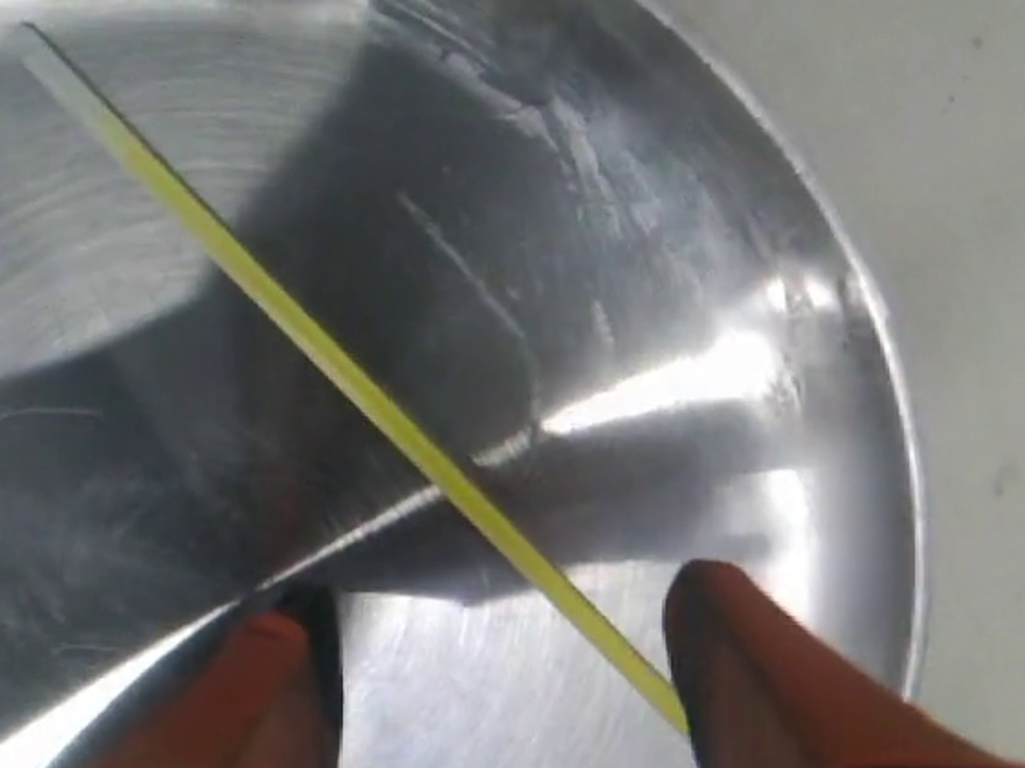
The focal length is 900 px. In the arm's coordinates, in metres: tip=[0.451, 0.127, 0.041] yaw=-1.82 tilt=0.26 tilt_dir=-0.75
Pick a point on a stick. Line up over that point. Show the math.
Stick: pixel (380, 415)
Spot straight below the gripper: (469, 533)
Offset right in the picture: about -0.017 m
Offset up in the picture: about 0.023 m
Picture right, in the arm's axes = (cos(yaw), sin(yaw)) = (cos(-1.82), sin(-1.82)) = (-0.247, -0.969)
Picture up, in the arm's axes = (-sin(yaw), cos(yaw)) = (0.969, -0.247)
Move = offset right * picture right + offset up * picture up = -0.017 * (-0.247, -0.969) + 0.023 * (0.969, -0.247) = (0.026, 0.011) m
Goal = tip + move = (0.451, 0.127) + (0.026, 0.011) = (0.477, 0.138) m
Length of the move = sqrt(0.026^2 + 0.011^2) = 0.028 m
Lined up already (within 0.02 m)? 0.028 >= 0.02, so no
